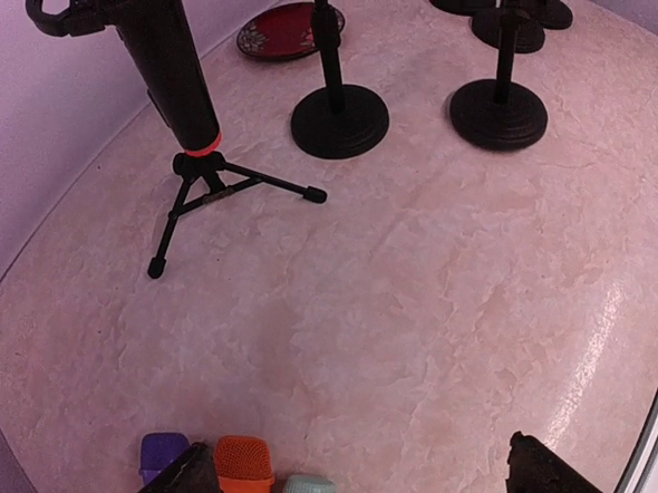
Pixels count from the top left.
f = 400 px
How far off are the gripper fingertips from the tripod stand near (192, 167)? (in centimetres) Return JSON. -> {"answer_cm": 30.9}
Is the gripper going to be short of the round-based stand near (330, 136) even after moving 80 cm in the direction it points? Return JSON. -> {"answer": false}
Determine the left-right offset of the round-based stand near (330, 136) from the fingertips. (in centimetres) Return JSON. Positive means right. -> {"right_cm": -2.8}
